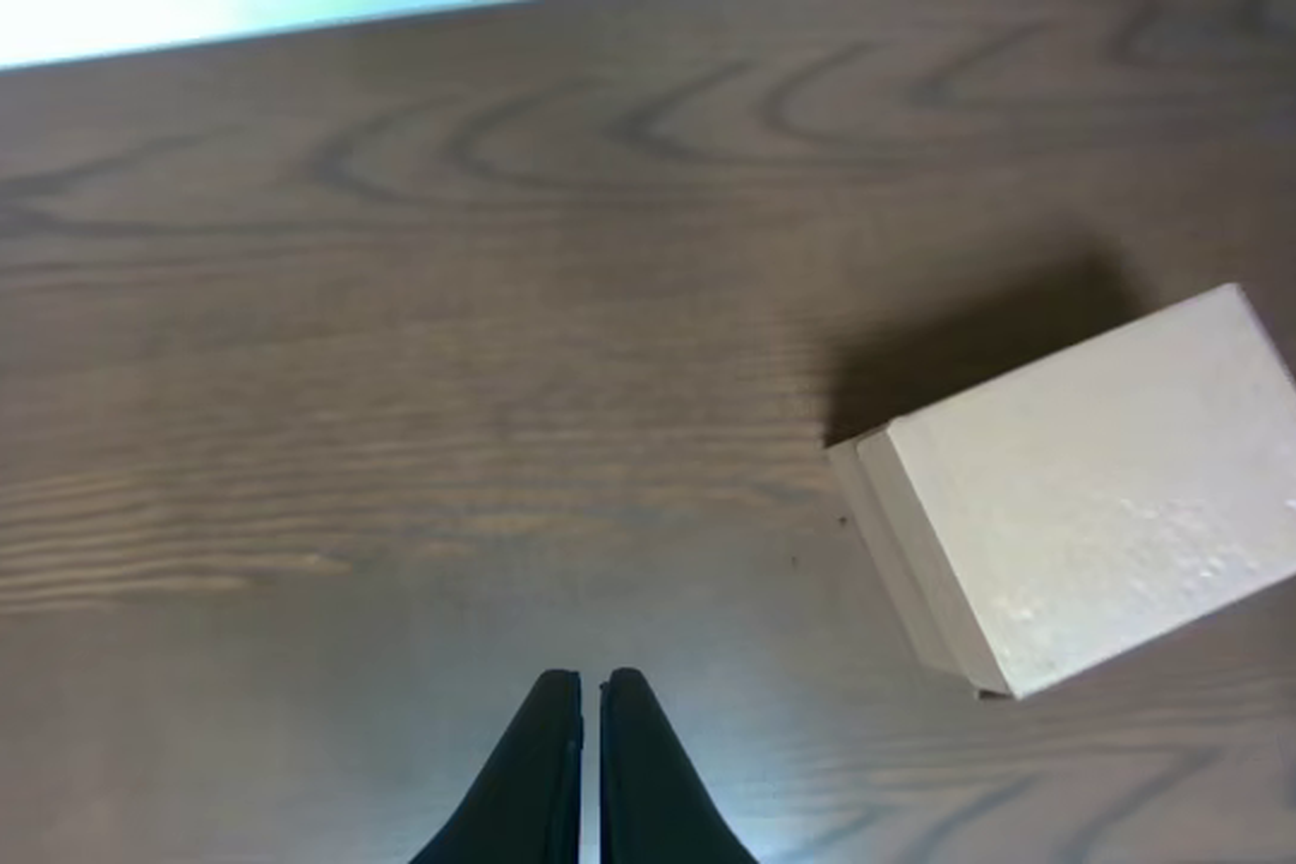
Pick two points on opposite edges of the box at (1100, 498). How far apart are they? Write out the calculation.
Physical size ≈ 13.6 cm
Opposite edges: (1039, 363), (1162, 632)
Size in the image = √((1162 − 1039)² + (632 − 363)²) = 296 px
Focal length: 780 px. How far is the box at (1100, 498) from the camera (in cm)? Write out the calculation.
Distance = focal length × physical size ÷ size in the image = 780 × 13.6 ÷ 296 = 35.8 cm
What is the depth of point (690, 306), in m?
0.492
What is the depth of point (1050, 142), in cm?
51.6
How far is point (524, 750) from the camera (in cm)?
7.2
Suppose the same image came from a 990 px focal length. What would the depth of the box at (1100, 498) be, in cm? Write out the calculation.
Distance = focal length × physical size ÷ size in the image = 990 × 13.6 ÷ 296 = 45.5 cm
